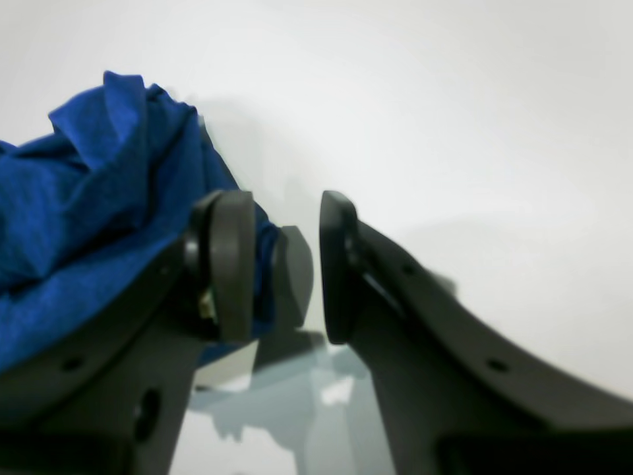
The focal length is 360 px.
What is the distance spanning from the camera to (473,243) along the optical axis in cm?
14.4

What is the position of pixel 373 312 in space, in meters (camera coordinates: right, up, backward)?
(0.013, -0.017, -0.081)

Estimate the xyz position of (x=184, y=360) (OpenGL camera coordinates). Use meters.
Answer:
(-0.032, -0.029, -0.085)

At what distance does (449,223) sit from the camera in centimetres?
14.8

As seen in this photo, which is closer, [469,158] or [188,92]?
[469,158]

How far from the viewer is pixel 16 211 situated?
13.3cm

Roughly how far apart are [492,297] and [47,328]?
17.0 centimetres

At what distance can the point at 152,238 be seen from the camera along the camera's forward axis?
148mm

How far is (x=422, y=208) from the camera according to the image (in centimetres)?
15.3

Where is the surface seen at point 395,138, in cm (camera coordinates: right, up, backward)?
(3.4, 4.3, -15.9)

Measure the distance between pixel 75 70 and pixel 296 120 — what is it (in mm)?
187

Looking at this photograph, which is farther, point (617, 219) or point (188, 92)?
point (188, 92)

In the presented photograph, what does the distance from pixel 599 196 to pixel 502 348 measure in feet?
0.333

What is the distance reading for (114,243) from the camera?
143 millimetres

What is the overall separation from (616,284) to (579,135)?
5.4 centimetres

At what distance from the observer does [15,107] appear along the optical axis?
27.8 cm

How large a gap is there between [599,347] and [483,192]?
6.6 cm

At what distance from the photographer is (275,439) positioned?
0.173m

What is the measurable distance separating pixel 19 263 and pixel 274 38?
0.155 metres

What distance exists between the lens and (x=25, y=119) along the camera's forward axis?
0.888ft
